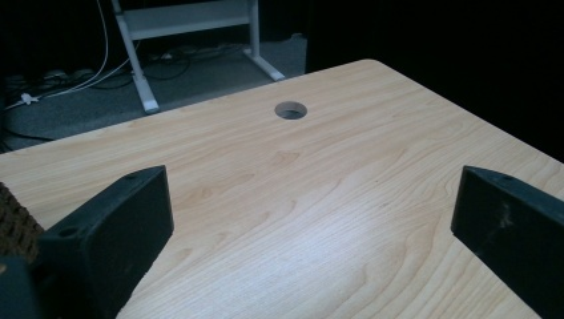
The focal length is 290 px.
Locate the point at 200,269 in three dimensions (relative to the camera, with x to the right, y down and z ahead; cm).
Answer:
(-7.2, 9.8, 25.6)

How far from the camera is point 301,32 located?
2.210 metres

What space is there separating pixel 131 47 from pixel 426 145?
1568 millimetres

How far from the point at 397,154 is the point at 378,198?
0.085 meters

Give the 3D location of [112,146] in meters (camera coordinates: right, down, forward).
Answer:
(-0.216, -0.016, 0.365)

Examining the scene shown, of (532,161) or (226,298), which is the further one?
(532,161)

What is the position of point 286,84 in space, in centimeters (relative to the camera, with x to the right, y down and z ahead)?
(0.9, -13.0, 49.6)

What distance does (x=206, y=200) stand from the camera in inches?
12.29

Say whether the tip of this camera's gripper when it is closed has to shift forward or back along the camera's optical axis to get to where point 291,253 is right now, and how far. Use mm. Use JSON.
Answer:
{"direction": "forward", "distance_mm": 158}

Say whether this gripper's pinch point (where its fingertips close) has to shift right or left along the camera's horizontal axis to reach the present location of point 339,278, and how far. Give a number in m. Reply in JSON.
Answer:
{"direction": "right", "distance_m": 0.041}

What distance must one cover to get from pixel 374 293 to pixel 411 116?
0.293 meters

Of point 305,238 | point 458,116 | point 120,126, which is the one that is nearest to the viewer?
point 305,238

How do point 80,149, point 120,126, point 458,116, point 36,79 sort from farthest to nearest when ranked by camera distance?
1. point 36,79
2. point 458,116
3. point 120,126
4. point 80,149

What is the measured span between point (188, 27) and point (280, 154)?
1.516 m

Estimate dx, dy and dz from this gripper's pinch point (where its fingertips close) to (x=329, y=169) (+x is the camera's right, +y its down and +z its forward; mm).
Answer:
(47, 5, 241)

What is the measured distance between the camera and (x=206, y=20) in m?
1.636

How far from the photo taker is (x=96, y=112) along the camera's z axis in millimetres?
1420

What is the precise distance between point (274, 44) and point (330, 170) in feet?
6.452

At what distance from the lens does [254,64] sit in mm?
1863

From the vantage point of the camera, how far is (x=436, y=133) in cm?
41.3

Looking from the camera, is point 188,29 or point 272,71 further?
point 272,71

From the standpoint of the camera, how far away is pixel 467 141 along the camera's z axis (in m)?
0.403

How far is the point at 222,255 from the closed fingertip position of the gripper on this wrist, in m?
0.187

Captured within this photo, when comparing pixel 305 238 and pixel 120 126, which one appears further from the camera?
pixel 120 126

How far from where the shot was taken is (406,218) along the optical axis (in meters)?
0.304

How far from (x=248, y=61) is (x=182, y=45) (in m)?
0.479

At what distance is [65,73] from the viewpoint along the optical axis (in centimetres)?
164.3
